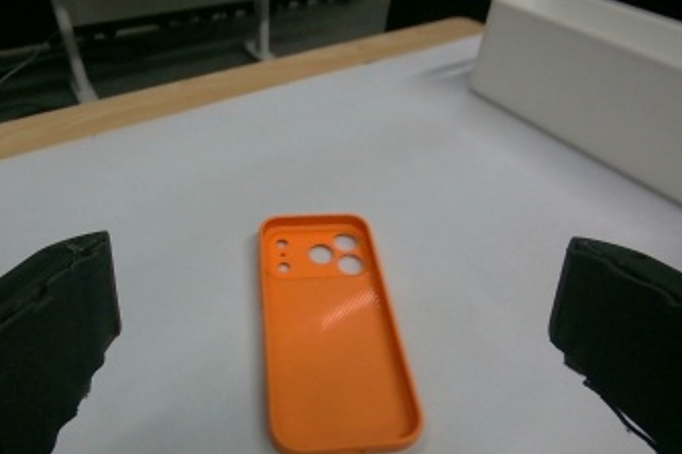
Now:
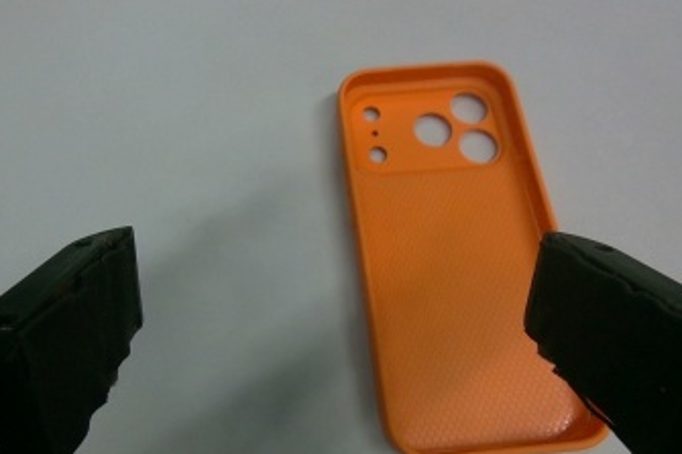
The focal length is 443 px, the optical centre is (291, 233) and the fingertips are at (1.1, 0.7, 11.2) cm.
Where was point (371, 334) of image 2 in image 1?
[266, 376]
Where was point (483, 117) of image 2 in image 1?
[354, 248]
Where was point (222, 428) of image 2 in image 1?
[152, 436]
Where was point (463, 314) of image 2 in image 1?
[332, 362]
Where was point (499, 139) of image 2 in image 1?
[364, 260]
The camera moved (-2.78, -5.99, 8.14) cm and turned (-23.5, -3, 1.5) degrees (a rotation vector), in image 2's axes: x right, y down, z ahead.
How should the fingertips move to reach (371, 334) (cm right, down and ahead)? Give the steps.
In image 1: (266, 376)
Lens distortion: small
Without the rotation = (266, 376) rotated by (23.5, 3, -1.5) degrees = (291, 190)
Disparity in y = 190 - 334 = -144 px
Pixels from centre = 190 - 233 = -43 px
Depth = (focal length × move down - pixels from centre × move ahead) / disparity = (443 × (-5.99) - (-43) × 8.14) / (-144) = (-2653.57 - (-350.02)) / (-144) = -2303.55 / (-144) = 16.0 cm
Right of the camera = (x - centre x) × depth / focal length = (371 - 291) × 16.0 / 443 = 2.9 cm
Down from the camera = (y - centre y) × depth / focal length = (334 - 233) × 16.0 / 443 = 3.6 cm
Offset = (right, down, depth) - fingertips = (2.9, 3.6, 16.0) - (1.1, 0.7, 11.2) = (1.8, 2.9, 4.8) cm
Between the fingers? no
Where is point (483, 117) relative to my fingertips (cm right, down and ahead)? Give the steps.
In image 1: (354, 248)
Lens distortion: small
Without the rotation = (354, 248) rotated by (23.5, 3, -1.5) degrees = (382, 55)
Disparity in x = 382 - 483 = -101 px
Pixels from centre = 382 - 291 = 91 px
Depth = (focal length × move right - pixels from centre × move ahead) / disparity = (443 × (-2.78) - 91 × 8.14) / (-101) = (-1231.54 - 740.74) / (-101) = -1972.28 / (-101) = 19.5 cm
Right of the camera = (x - centre x) × depth / focal length = (483 - 291) × 19.5 / 443 = 8.5 cm
Down from the camera = (y - centre y) × depth / focal length = (117 - 233) × 19.5 / 443 = -5.1 cm
Offset = (right, down, depth) - fingertips = (8.5, -5.1, 19.5) - (1.1, 0.7, 11.2) = (7.4, -5.8, 8.3) cm
Between the fingers? no
